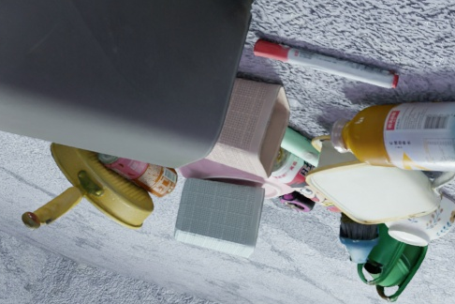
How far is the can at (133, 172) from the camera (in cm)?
141.8
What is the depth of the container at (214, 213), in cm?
119.6
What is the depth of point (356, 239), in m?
1.159
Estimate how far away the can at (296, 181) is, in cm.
115.0
